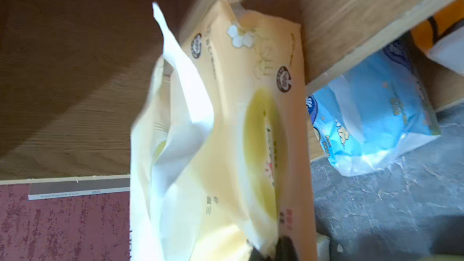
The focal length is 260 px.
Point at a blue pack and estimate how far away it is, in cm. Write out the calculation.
Location: (372, 113)
Opposite edges: (321, 145), (422, 85)
Span in pixels = √((422 - 321)² + (145 - 85)²) = 117 px
Real span ≈ 10.6 cm
Depth = focal length × real span / span in pixels = 260 × 10.6 / 117 = 23.6 cm
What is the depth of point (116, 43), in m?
0.253
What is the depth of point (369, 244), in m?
0.280
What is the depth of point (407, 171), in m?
0.256
